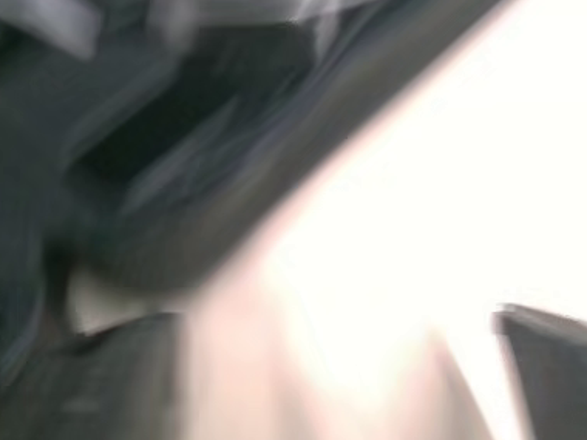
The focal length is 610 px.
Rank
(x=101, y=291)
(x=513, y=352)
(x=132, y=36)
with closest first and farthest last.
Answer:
(x=513, y=352), (x=101, y=291), (x=132, y=36)

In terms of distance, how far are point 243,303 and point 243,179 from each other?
0.028 m

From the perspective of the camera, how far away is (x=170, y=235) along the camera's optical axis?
0.395 feet

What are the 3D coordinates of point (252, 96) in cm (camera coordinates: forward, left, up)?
(14.2, 1.0, 2.8)

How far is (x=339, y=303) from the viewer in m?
0.129

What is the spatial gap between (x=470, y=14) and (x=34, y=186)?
11.5 cm

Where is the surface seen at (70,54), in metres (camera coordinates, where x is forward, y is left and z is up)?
(0.157, 0.057, 0.042)

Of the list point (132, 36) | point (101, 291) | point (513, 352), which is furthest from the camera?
point (132, 36)

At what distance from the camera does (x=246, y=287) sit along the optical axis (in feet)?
0.439

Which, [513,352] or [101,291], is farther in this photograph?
[101,291]

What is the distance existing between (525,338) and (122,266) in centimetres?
7.7

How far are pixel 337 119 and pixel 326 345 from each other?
0.051 metres

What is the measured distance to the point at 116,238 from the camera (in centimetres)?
12.1

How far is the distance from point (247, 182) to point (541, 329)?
0.208ft

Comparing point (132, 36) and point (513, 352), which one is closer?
point (513, 352)

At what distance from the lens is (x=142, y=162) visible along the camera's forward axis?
5.25 inches

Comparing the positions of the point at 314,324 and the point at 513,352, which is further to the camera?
the point at 314,324

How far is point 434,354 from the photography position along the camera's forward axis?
0.392 ft

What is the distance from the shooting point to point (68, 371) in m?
0.070

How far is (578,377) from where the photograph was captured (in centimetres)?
7.3

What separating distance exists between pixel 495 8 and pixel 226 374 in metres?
0.122

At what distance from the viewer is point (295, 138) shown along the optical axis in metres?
0.131

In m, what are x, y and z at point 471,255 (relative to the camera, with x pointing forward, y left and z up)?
(0.133, -0.039, -0.008)
